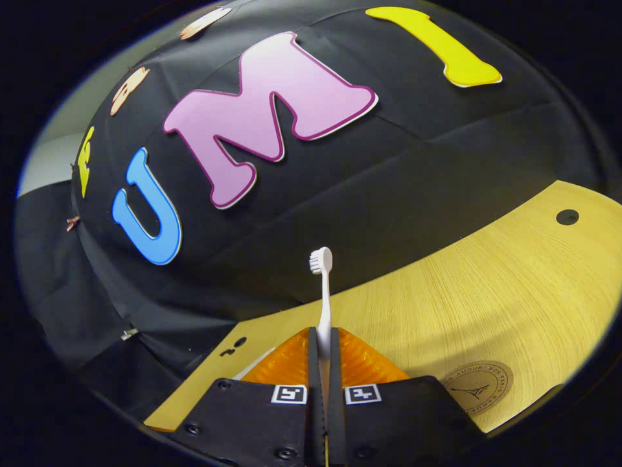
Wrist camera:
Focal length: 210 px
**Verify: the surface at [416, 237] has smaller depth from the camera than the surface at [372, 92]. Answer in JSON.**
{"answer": false}

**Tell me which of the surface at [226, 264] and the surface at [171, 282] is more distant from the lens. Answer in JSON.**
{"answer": "surface at [171, 282]"}

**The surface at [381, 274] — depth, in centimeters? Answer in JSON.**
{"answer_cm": 41.6}

